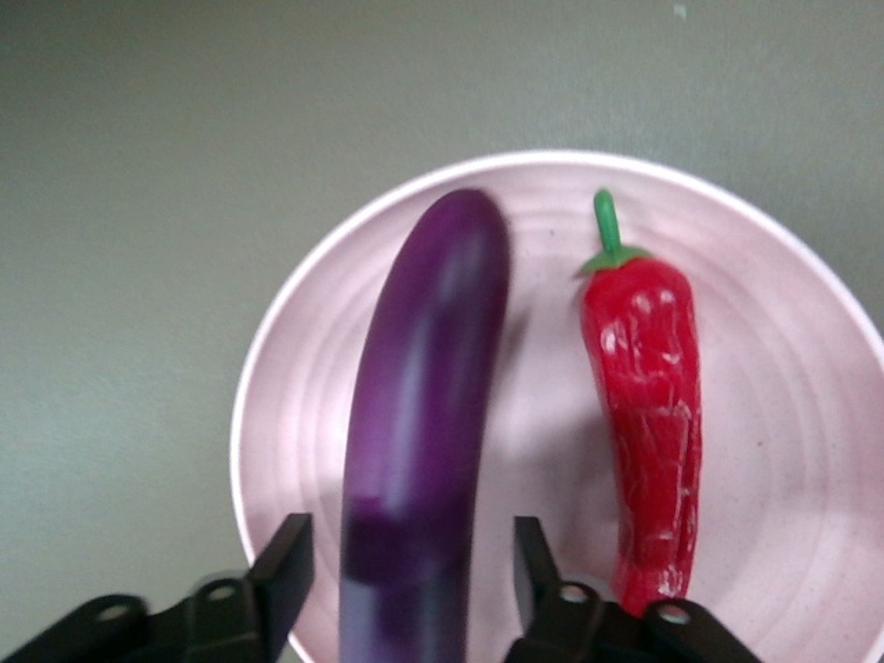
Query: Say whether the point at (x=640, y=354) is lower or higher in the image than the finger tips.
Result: The point at (x=640, y=354) is higher in the image.
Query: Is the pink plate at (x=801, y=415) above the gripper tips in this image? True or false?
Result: True.
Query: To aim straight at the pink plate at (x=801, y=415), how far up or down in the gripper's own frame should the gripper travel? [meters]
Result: Moving 0.040 meters up aligns it.
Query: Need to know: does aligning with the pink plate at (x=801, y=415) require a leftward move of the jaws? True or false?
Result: False
